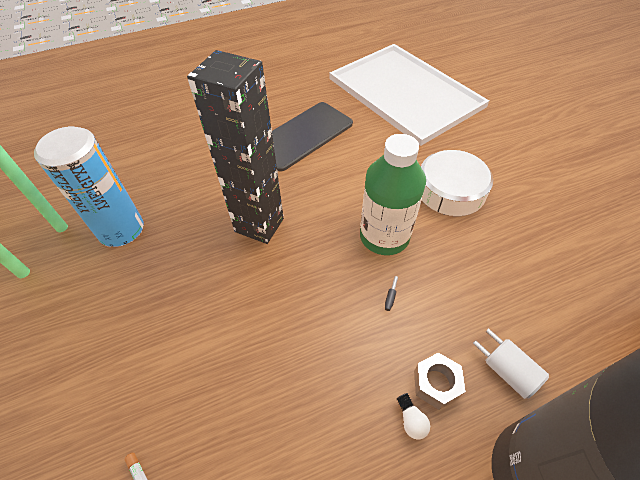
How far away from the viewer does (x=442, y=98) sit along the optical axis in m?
0.62

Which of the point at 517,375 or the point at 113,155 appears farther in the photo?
the point at 113,155

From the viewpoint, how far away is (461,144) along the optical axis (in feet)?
1.84

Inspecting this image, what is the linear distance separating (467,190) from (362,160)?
5.78 inches

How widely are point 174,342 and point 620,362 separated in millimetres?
355

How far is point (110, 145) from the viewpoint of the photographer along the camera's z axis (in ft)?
1.87

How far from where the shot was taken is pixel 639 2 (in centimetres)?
79.3

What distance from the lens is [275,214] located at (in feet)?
1.50

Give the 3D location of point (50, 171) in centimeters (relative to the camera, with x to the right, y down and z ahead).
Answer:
(-24.3, -6.2, 36.7)

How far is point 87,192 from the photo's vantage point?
0.39 m

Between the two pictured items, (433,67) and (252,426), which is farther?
(433,67)

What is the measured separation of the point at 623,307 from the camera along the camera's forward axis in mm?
414

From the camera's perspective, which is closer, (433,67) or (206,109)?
(206,109)

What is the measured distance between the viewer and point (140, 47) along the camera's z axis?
722 millimetres

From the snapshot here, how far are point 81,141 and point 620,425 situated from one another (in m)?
0.44

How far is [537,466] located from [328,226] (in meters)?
0.30

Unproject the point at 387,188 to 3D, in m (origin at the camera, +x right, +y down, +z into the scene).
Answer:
(0.063, -0.048, 0.378)
